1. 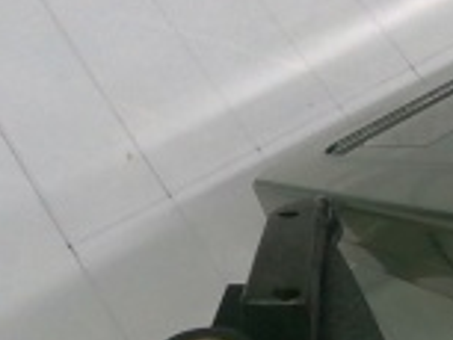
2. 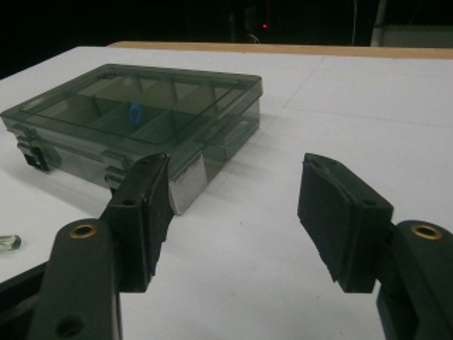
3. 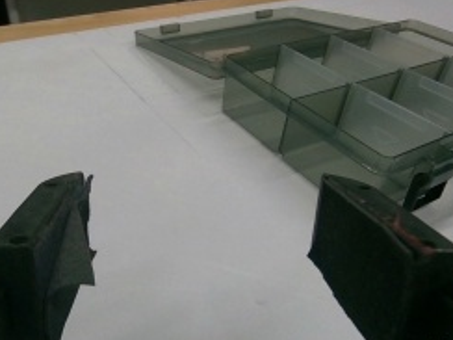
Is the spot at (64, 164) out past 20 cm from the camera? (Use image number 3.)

yep

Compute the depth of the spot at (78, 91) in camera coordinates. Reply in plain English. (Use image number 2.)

Depth: 30.4 cm.

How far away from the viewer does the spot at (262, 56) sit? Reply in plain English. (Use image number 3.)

That's 46.1 cm.

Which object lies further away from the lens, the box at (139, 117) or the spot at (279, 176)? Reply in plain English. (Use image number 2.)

The box at (139, 117) is farther.

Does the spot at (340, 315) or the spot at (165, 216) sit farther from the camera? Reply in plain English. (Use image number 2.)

The farther one is the spot at (340, 315).

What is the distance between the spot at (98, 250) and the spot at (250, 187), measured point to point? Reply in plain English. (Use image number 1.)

Roughly 6.0 cm in a straight line.

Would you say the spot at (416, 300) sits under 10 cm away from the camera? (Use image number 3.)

yep

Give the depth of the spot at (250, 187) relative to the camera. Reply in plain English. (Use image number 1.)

24.2 cm.

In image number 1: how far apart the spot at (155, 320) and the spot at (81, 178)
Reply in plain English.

roughly 5.4 cm

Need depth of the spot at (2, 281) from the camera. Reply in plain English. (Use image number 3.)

Roughly 6.4 cm from the viewpoint.

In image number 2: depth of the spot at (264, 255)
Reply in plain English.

About 17.5 cm.

